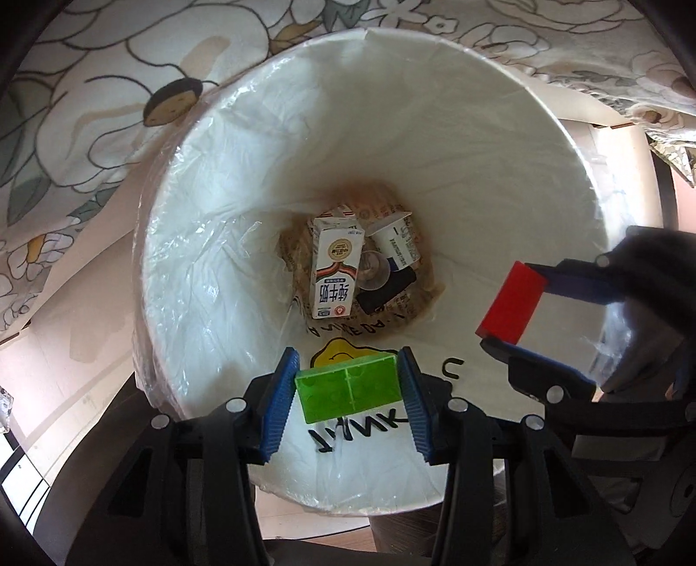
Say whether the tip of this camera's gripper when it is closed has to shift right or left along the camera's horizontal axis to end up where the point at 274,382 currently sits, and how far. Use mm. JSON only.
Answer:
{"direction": "left", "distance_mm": 27}

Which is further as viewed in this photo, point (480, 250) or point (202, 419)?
point (480, 250)

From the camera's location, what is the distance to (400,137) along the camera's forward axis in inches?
6.81

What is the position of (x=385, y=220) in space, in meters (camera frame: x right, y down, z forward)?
(0.043, -0.087, 0.328)

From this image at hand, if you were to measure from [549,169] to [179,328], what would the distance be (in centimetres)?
20.5

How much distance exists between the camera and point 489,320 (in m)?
0.110

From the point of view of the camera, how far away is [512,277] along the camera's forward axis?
111 millimetres

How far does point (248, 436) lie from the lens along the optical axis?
0.066 meters

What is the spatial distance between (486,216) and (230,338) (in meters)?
0.218

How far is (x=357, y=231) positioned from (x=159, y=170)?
228 mm

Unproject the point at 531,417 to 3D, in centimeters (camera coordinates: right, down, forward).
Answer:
(5.8, 4.1, 6.4)

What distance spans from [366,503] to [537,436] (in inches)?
4.70

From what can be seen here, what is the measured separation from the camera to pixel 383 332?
0.335 meters

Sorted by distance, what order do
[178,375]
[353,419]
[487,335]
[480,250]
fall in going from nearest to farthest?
[178,375]
[487,335]
[353,419]
[480,250]

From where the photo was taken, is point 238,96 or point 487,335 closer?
point 238,96

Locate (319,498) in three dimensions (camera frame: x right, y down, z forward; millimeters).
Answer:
(-18, 119, 116)

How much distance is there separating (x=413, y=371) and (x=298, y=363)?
0.052 meters

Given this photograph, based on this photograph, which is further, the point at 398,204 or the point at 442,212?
the point at 398,204

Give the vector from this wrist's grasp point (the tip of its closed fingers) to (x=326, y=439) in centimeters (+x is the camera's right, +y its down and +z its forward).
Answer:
(-1.7, 7.1, 3.5)

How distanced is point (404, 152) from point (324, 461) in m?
0.242

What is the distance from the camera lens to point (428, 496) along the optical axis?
0.126m

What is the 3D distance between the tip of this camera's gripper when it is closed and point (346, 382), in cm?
2.5

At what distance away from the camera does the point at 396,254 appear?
33.0 cm

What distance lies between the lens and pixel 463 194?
21.3cm

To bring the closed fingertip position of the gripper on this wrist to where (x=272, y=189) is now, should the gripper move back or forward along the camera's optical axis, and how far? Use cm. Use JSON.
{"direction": "forward", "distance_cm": 3.5}

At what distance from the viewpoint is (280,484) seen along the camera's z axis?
4.23 inches

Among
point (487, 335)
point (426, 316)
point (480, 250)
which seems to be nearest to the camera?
point (487, 335)
